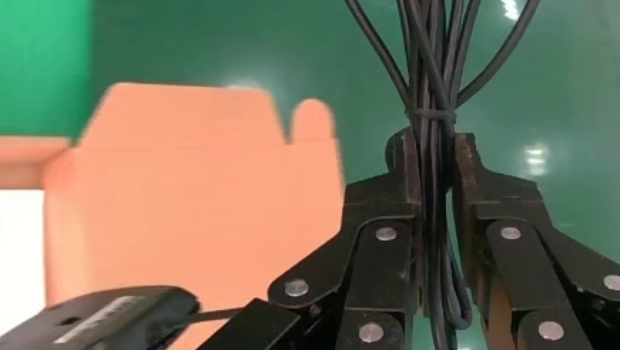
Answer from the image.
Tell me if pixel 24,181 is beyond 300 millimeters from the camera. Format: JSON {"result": true}
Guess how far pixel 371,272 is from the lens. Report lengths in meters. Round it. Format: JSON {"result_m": 0.10}
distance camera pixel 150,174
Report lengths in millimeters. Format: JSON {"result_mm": 533}
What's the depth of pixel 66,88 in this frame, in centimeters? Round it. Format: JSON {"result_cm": 50}
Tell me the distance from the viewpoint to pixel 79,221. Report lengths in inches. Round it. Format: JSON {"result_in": 19}
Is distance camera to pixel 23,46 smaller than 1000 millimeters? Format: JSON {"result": true}
